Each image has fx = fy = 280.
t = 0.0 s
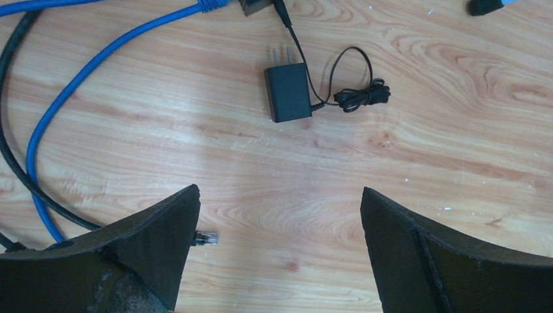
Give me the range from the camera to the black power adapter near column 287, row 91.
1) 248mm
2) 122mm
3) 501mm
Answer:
1
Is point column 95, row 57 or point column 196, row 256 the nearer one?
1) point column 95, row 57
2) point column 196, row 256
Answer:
1
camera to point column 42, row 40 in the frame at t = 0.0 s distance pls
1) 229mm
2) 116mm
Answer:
1
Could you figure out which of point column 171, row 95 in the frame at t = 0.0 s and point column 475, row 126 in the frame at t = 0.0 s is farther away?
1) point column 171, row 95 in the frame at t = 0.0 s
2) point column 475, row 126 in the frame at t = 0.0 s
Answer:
2
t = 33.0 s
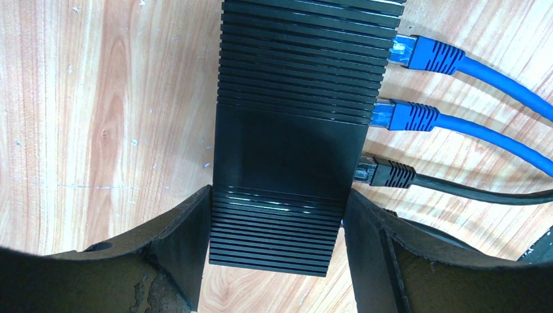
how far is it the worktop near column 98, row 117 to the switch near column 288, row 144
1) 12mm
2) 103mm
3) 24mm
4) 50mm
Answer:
2
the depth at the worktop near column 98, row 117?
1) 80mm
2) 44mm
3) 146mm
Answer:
3
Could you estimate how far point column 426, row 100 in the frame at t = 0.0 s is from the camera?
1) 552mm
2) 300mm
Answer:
2
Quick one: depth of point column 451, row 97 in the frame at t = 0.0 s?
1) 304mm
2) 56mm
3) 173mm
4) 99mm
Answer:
1
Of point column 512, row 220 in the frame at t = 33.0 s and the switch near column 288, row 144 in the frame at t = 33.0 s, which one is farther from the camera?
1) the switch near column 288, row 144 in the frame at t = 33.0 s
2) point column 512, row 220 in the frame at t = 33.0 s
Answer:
2
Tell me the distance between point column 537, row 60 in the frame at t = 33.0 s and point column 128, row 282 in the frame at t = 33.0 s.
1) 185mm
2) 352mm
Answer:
1
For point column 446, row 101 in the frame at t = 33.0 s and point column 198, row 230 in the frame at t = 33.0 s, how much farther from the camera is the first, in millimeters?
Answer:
29mm.
